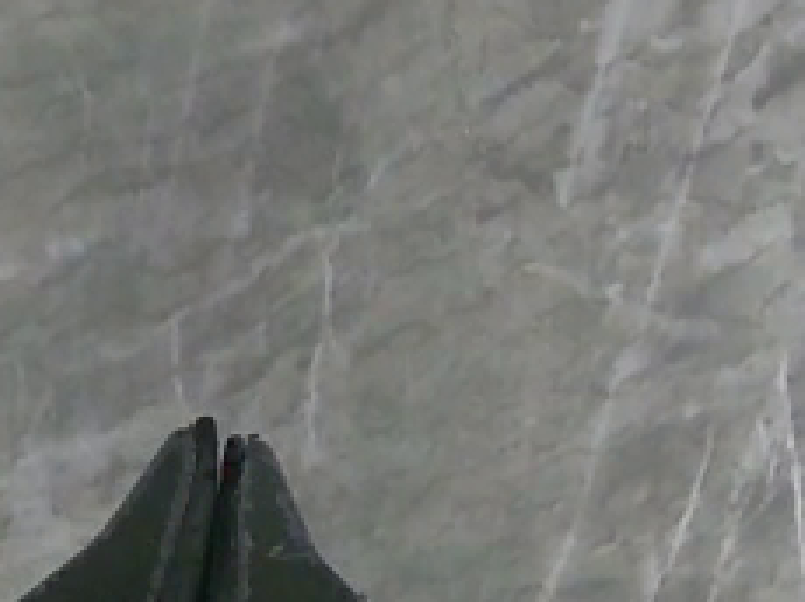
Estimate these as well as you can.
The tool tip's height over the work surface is 126 mm.
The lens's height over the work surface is 262 mm.
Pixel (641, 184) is 0 mm above the work surface.
